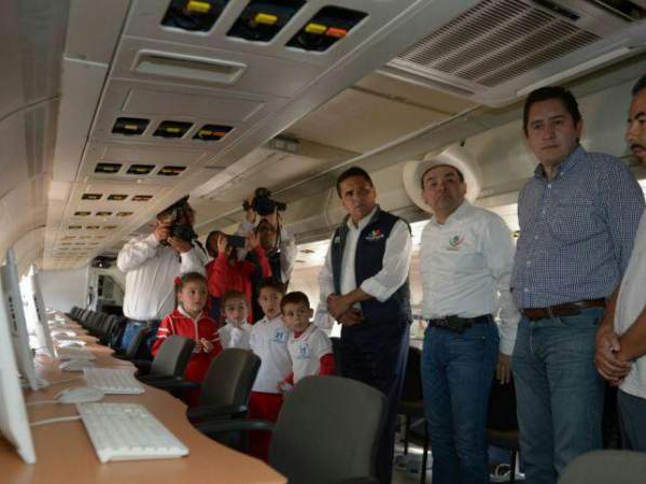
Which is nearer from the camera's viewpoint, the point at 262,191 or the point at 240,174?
the point at 262,191

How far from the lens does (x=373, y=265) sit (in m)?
3.78

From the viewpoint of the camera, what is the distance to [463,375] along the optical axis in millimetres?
2976

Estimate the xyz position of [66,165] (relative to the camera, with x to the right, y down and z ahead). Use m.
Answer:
(-2.01, -0.60, 4.79)

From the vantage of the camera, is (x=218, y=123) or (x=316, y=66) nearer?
(x=316, y=66)

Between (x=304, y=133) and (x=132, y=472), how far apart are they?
4.73 meters

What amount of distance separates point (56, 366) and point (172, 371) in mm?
686

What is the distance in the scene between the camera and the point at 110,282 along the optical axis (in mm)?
23006

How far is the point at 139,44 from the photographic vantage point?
97.0 inches

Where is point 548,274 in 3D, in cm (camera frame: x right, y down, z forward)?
(90, 13, 238)

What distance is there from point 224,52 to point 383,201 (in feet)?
12.0

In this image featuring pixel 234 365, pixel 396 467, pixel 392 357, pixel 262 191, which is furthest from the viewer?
pixel 262 191

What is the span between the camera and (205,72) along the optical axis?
9.41 feet

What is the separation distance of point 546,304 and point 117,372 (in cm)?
204

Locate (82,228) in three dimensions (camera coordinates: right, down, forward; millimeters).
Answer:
(-3378, -189, 8603)

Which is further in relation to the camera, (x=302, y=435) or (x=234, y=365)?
(x=234, y=365)

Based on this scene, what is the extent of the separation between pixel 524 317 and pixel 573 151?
0.74 meters

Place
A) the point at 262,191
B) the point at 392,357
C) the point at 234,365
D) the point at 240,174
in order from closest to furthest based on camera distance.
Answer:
the point at 234,365 < the point at 392,357 < the point at 262,191 < the point at 240,174

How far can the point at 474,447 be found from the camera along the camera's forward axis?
2.91 m

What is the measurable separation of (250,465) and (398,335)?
2278 mm

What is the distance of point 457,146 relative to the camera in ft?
14.6

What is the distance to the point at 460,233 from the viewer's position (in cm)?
323

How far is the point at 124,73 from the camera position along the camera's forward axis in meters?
2.79
